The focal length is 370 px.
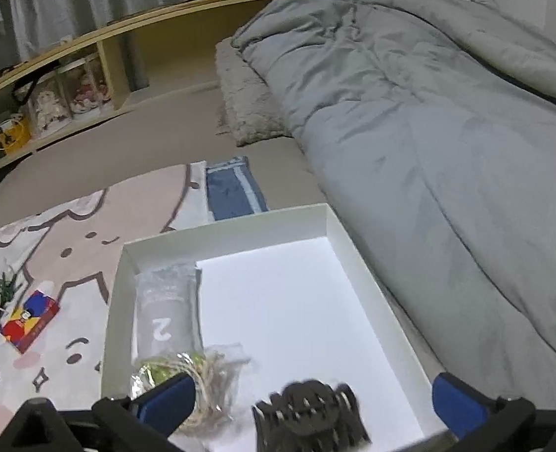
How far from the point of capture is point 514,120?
0.375 metres

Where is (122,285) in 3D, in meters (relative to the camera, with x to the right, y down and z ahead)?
(-0.184, 0.063, 0.402)

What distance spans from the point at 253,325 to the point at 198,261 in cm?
13.4

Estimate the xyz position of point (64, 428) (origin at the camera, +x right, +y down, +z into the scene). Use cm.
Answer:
(-4.9, 4.1, 6.2)

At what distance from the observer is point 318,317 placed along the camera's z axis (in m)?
0.381

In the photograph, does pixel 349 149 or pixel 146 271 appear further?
pixel 349 149

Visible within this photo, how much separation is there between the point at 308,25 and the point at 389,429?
767mm

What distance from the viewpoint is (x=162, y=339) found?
13.61 inches

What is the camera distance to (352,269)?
403 mm

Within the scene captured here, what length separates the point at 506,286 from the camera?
0.250 meters

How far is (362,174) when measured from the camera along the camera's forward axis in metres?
0.464

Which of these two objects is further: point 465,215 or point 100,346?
point 100,346

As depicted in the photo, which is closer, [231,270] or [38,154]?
[231,270]

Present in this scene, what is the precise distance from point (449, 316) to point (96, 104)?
4.046 ft

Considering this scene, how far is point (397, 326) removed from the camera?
0.304m

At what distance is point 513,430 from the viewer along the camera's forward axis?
0.058m

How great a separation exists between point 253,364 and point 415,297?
172 mm

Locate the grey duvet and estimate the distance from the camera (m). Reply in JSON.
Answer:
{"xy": [482, 164], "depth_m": 0.325}

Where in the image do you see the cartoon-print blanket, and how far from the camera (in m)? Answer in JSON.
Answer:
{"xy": [62, 224], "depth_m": 0.618}
